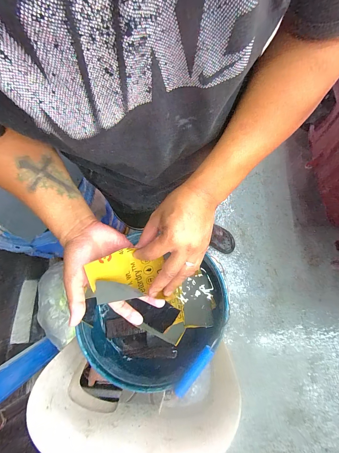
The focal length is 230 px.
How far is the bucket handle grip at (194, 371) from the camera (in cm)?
39.4
